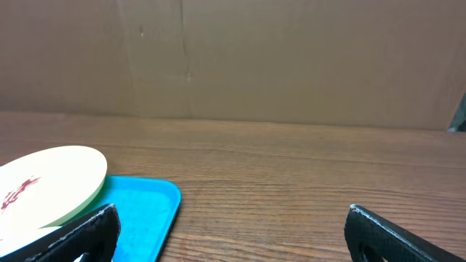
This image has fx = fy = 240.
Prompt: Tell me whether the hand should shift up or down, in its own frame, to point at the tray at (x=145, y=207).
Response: down

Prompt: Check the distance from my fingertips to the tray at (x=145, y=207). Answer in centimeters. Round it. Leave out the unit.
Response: 29

